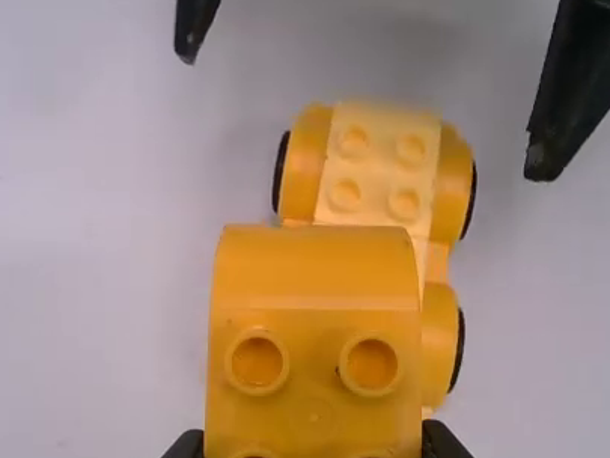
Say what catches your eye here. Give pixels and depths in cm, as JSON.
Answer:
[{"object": "four-stud block", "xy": [314, 406], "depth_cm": 8.2}]

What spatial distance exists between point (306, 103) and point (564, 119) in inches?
3.75

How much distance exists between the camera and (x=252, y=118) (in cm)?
21.0

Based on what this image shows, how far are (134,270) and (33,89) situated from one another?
0.08 m

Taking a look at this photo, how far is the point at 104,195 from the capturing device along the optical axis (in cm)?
19.8

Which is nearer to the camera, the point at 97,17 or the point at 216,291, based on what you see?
the point at 216,291

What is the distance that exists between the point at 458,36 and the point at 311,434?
18.4 centimetres

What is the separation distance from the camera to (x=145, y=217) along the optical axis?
0.20 meters

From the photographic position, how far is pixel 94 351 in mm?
181

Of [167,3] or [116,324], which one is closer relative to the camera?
[116,324]

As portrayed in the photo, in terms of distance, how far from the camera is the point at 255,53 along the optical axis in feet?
0.72

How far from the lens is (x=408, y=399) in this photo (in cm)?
8.3

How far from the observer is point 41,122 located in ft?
0.68

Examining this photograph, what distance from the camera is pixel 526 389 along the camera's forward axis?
18.0cm

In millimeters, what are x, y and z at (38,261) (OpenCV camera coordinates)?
(-86, 11, 190)

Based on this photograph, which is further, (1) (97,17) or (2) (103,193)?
(1) (97,17)

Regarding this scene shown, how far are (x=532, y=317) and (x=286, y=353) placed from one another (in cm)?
13.1

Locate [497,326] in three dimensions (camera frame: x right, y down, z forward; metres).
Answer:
(0.062, 0.031, 0.186)
